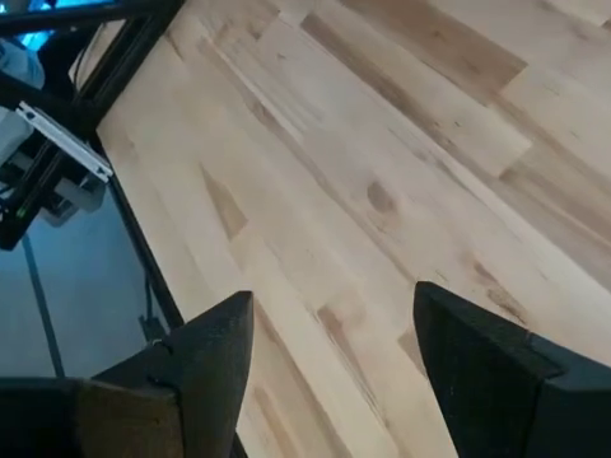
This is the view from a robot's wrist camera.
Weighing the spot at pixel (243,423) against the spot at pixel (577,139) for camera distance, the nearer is the spot at pixel (577,139).
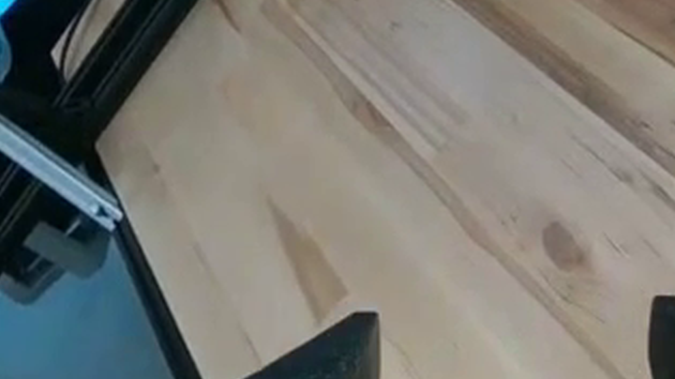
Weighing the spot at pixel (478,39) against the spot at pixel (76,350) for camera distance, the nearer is the spot at pixel (478,39).
